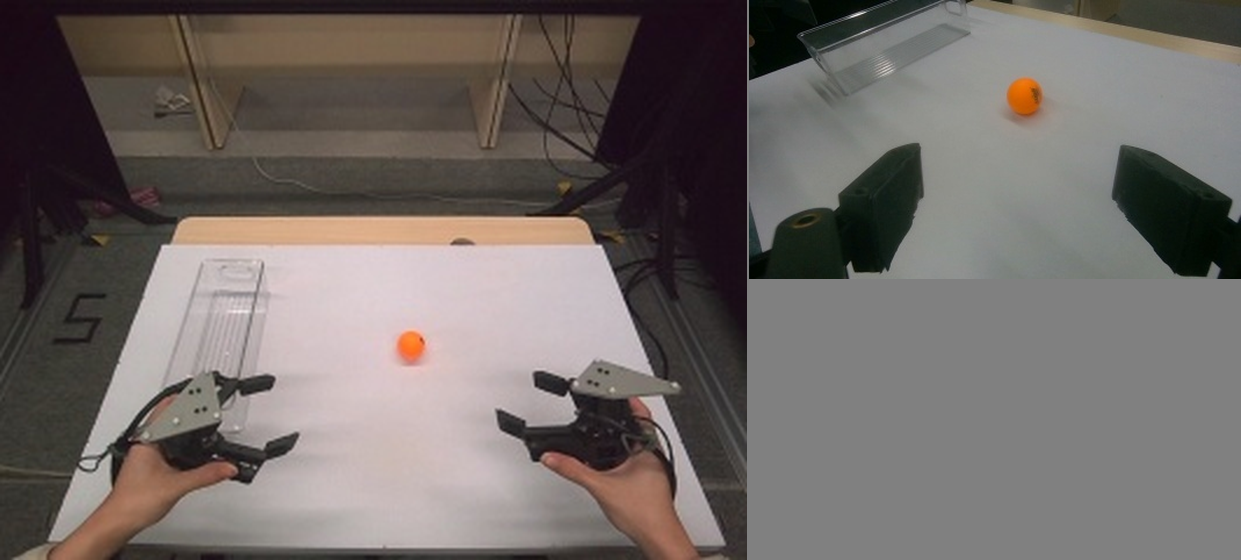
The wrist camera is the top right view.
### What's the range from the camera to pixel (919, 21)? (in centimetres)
~39.9 cm

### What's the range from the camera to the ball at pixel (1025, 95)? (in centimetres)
~27.3 cm

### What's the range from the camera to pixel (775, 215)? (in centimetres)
~24.0 cm

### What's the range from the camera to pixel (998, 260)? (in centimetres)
~18.8 cm

